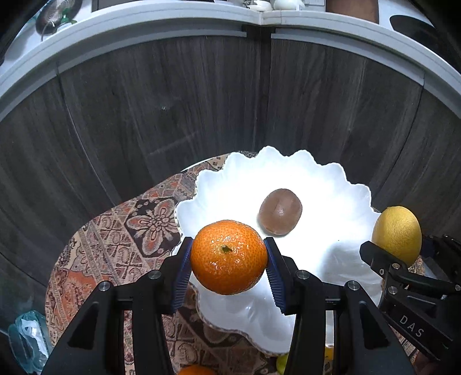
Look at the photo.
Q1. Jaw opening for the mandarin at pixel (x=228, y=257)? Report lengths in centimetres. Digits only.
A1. 4.4

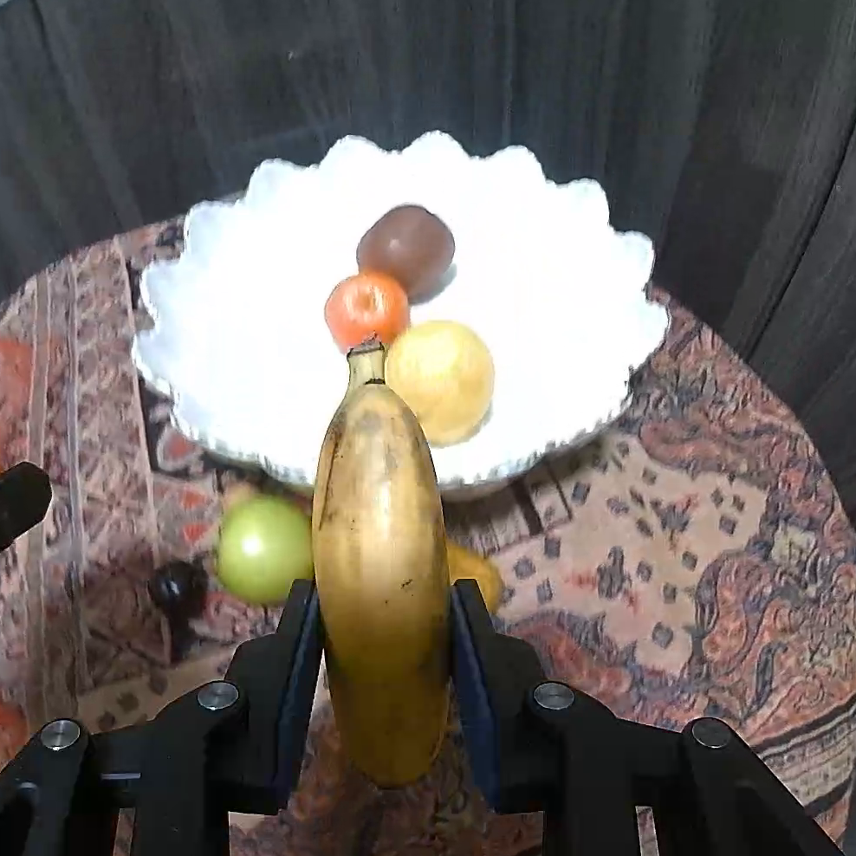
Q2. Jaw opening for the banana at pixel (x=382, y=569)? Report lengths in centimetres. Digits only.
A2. 2.8

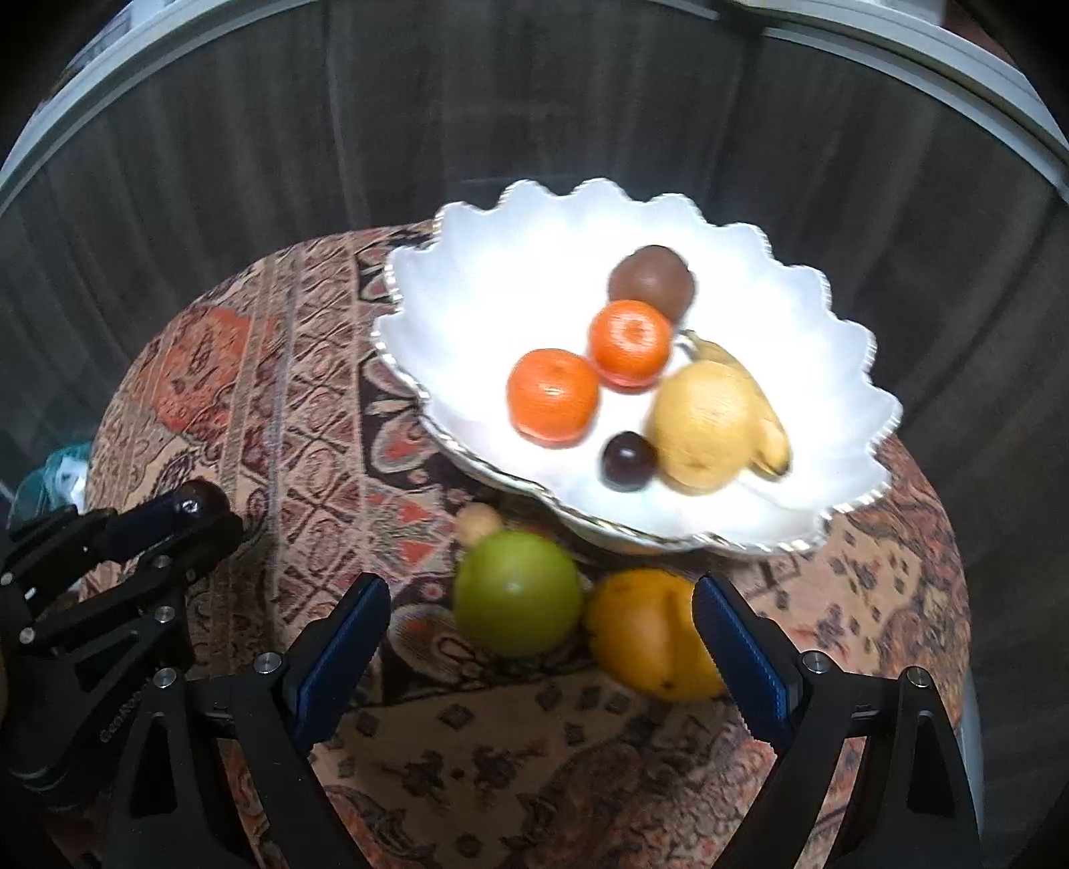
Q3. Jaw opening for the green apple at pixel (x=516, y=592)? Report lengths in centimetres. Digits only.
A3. 4.6

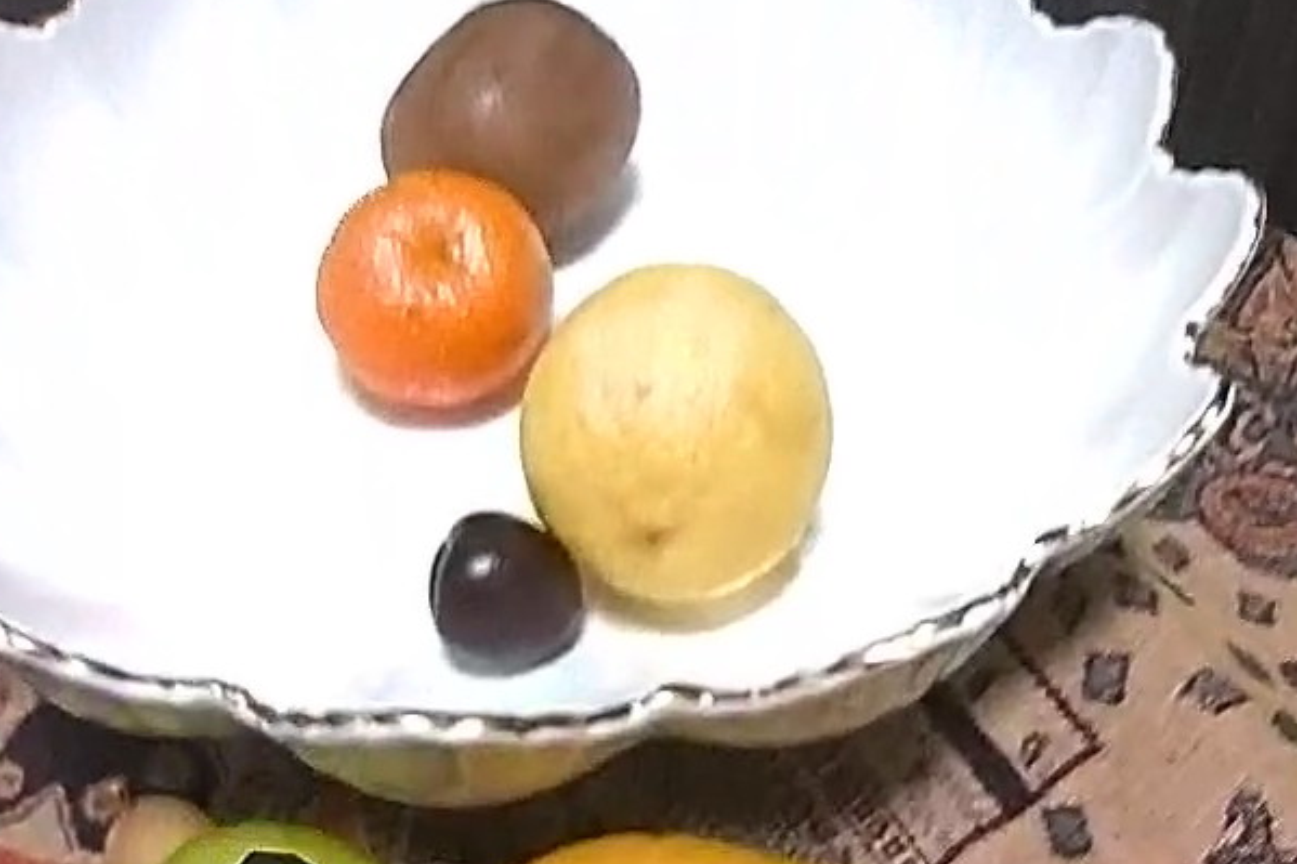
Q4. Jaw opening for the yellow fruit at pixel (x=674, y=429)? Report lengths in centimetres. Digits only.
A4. 5.1

